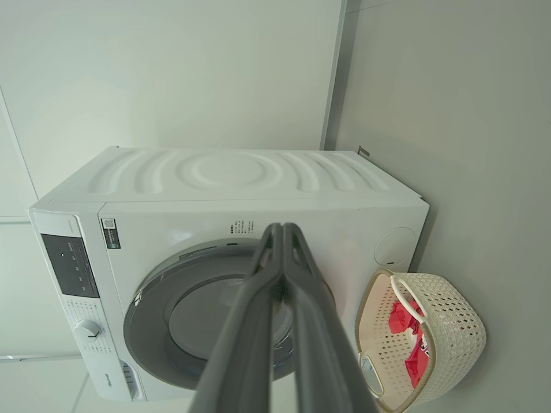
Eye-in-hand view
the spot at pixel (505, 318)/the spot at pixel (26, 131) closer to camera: The spot at pixel (505, 318)
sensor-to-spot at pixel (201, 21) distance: 97.3cm
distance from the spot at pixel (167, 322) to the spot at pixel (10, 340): 127.5cm
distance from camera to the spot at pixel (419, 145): 72.7cm
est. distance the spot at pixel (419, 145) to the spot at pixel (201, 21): 80.4cm
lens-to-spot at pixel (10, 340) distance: 126.7cm
